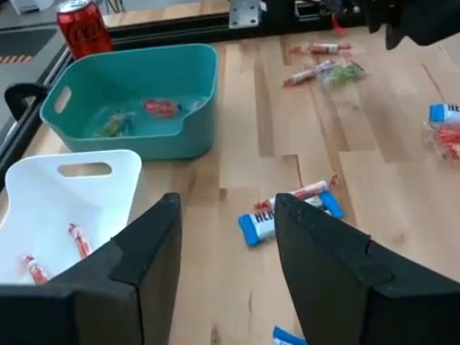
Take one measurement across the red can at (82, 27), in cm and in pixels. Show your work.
Real size ~ 6.1 cm
Opposite edges: (64, 35), (102, 20)
Size in the image = sqrt((102 - 64)**2 + (35 - 20)**2) = 41 px
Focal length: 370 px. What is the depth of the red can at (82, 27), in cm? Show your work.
Depth = focal length * real size / size in the image = 370 * 6.1 / 41 = 55.0 cm
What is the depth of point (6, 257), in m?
0.34
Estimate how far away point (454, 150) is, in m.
0.37
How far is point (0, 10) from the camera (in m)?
3.53
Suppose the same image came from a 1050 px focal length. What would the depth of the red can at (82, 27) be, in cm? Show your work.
Depth = focal length * real size / size in the image = 1050 * 6.1 / 41 = 156.2 cm
